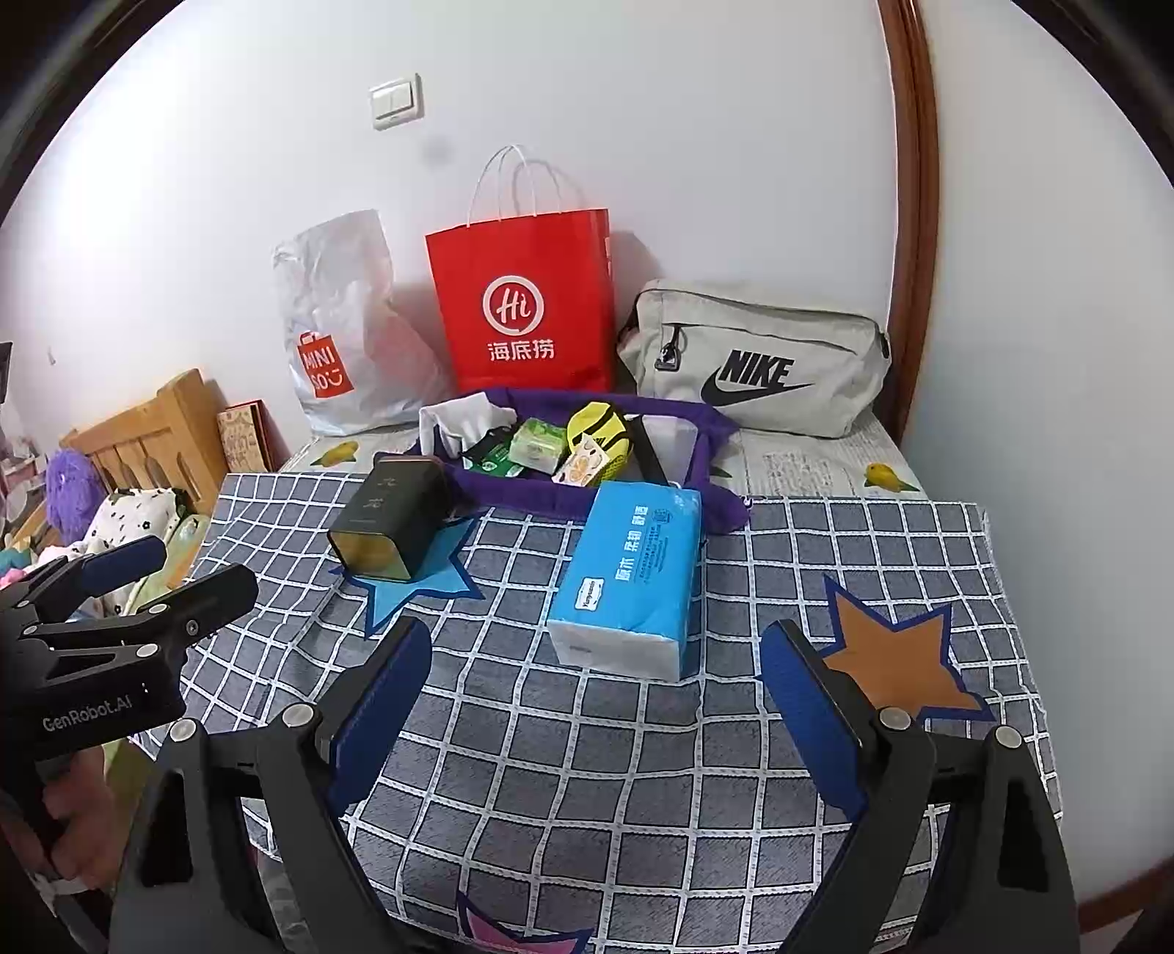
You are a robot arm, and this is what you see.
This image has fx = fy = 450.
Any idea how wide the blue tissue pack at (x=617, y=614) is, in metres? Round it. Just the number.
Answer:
0.09
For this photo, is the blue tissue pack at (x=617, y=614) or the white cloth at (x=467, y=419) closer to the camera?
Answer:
blue tissue pack
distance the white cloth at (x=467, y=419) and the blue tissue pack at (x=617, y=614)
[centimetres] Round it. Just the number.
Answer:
35
